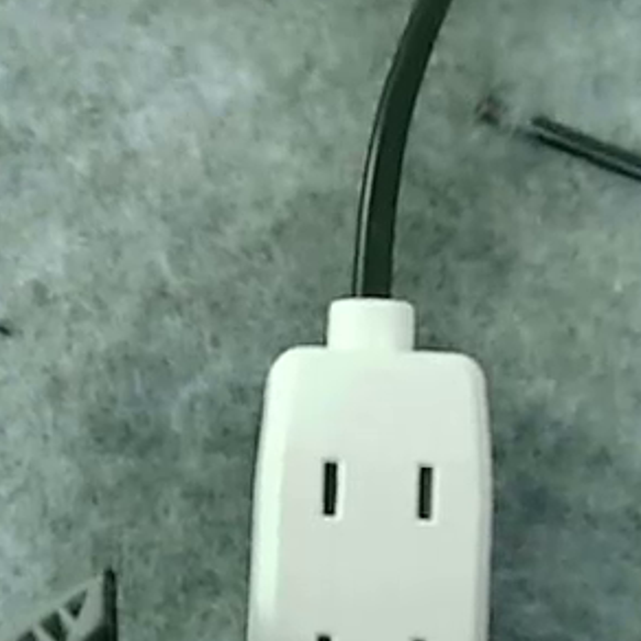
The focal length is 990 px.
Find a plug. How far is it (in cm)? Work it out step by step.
Position in the image: (369, 532)
Opposite edges: (253, 513), (490, 520)
Size in the image = √((490 - 253)² + (520 - 513)²) = 237 px
True size ≈ 2.8 cm
Distance from the camera = focal length · true size / size in the image = 990 · 2.8 / 237 = 11.7 cm
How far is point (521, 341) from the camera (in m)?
0.14
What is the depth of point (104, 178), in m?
0.15
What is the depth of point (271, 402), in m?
0.12
